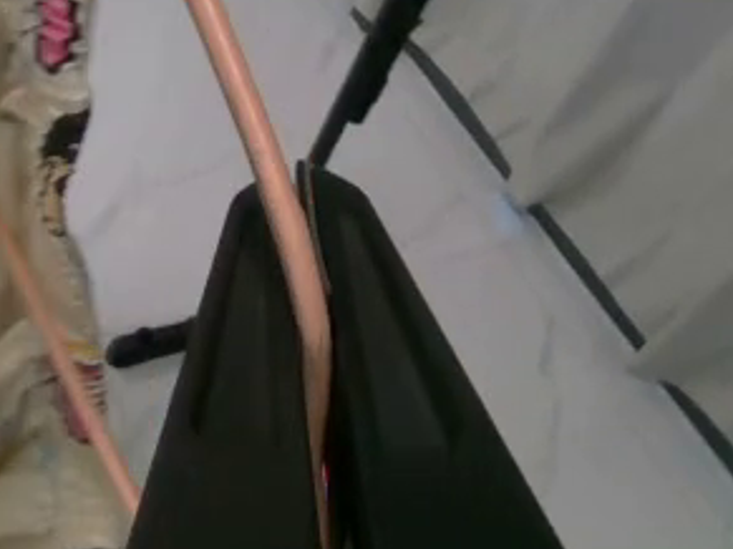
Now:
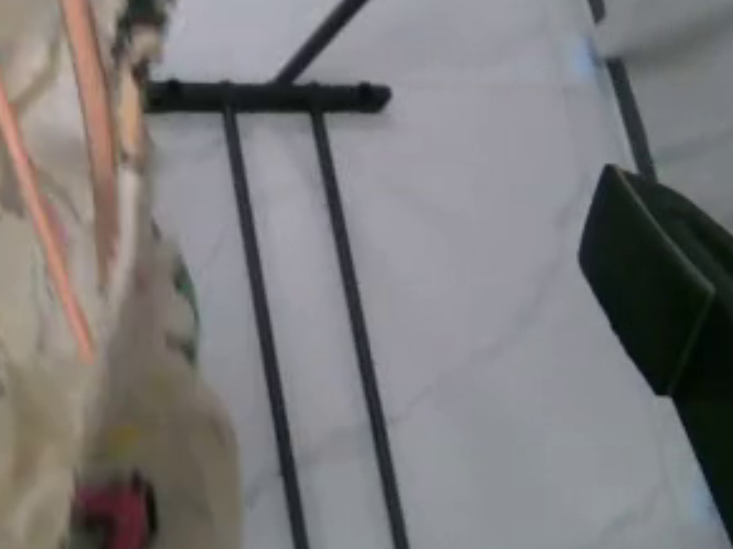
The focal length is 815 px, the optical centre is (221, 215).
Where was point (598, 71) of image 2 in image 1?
[524, 220]
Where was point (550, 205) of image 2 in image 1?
[528, 352]
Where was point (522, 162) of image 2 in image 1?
[487, 319]
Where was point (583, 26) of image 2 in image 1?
[495, 185]
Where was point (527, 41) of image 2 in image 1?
[452, 211]
